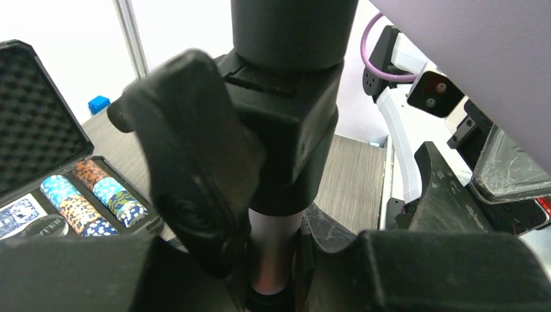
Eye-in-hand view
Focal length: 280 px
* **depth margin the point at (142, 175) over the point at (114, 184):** 10 centimeters
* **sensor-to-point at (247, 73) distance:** 6 centimeters
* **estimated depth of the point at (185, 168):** 4 centimeters
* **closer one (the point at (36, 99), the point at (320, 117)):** The point at (320, 117)
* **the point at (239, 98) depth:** 6 centimeters
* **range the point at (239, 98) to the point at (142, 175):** 58 centimeters
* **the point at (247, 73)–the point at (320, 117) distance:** 2 centimeters
